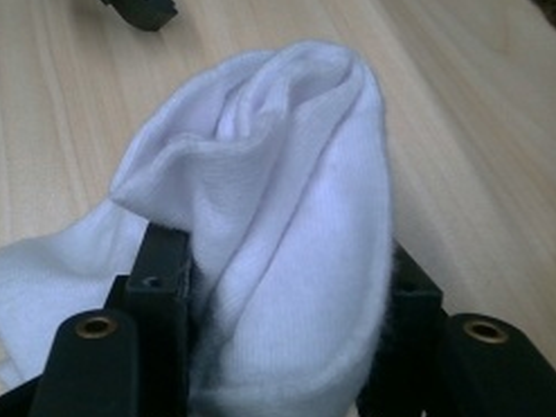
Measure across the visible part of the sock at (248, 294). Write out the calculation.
Actual size ≈ 5.8 cm
Edges: (124, 156), (348, 406)
Size in pixels = √((348 - 124)² + (406 - 156)²) = 336 px
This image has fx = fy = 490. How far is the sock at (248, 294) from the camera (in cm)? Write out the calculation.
Distance from the camera = focal length · actual size / size in pixels = 490 · 5.8 / 336 = 8.5 cm
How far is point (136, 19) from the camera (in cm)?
17.8
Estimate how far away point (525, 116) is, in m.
0.16
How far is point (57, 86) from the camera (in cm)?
18.4
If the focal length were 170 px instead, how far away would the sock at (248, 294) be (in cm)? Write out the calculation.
Distance from the camera = focal length · actual size / size in pixels = 170 · 5.8 / 336 = 2.9 cm
